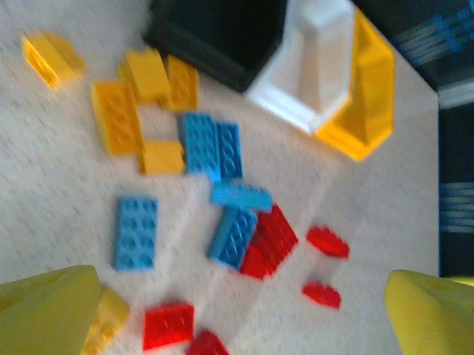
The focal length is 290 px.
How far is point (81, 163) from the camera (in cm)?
24.4
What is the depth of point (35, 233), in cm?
22.0
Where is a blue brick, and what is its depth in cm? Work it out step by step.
Location: (137, 220)
Endpoints: (133, 270), (138, 197)
Apparent size = √((138 − 133)² + (270 − 197)²) = 73 px
Real size ≈ 6.2 cm
Depth = focal length × real size ÷ apparent size = 290 × 6.2 ÷ 73 = 24.6 cm
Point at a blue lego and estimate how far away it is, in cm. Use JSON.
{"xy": [226, 194], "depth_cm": 29.6}
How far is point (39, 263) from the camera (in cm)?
22.0
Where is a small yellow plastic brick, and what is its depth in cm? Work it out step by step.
Location: (114, 103)
Endpoints: (109, 82), (124, 154)
Apparent size = √((124 − 109)² + (154 − 82)²) = 74 px
Real size ≈ 6.2 cm
Depth = focal length × real size ÷ apparent size = 290 × 6.2 ÷ 74 = 24.3 cm
